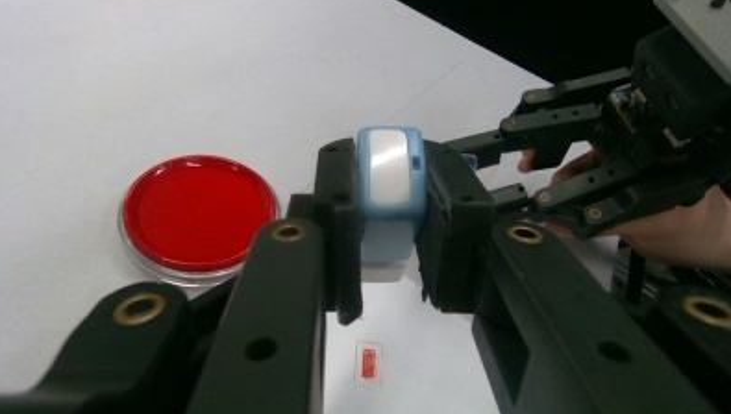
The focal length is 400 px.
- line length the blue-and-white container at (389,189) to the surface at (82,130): 22.4 cm
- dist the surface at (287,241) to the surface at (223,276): 13.1 cm
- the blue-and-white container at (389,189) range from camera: 9.9 cm
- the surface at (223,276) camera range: 19.2 cm
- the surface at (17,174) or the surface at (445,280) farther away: The surface at (17,174)
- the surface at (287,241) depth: 7.6 cm
